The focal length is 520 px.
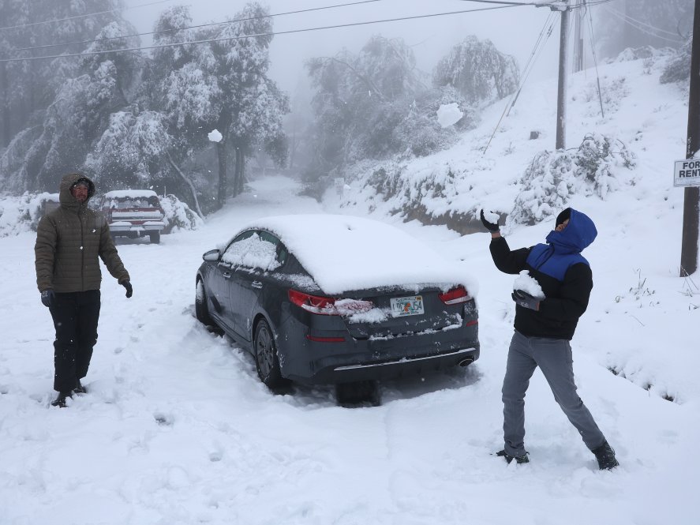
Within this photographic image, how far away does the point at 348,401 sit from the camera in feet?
14.6

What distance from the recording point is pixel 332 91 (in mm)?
34727

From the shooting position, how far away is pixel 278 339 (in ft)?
14.2

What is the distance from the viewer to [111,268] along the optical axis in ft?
15.8

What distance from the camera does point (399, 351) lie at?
162 inches

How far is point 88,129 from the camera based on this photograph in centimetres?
2551

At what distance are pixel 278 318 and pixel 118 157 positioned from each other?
22151mm

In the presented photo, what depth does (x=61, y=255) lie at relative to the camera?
4.26 m

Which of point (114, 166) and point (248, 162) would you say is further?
point (248, 162)

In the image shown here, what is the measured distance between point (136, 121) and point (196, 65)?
4.59 meters

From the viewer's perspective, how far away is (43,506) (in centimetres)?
291

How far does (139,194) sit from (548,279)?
612 inches

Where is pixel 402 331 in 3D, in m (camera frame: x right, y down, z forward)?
(0.42, 0.55, 4.11)

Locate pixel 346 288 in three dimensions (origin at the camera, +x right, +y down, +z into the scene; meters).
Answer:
(-0.02, 0.20, 3.99)

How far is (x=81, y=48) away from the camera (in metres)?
34.4

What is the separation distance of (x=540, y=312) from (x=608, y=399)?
1805mm

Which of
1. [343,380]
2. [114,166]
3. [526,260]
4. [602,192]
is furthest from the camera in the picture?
[114,166]

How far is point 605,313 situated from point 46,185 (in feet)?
90.9

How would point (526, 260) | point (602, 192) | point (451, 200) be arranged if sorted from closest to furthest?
point (526, 260), point (602, 192), point (451, 200)

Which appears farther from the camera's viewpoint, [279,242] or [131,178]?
[131,178]

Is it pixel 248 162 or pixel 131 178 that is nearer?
pixel 131 178

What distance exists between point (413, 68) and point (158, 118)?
727 inches

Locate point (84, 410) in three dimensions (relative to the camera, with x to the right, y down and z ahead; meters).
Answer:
(-2.15, 1.20, 4.17)
